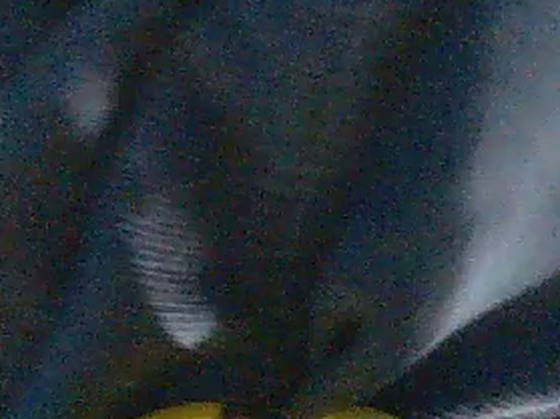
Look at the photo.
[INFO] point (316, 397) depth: 85 mm.
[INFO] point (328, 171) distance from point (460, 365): 27 mm.
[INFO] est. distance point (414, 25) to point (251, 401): 45 mm.
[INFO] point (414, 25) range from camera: 80 mm.
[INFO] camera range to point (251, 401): 90 mm.
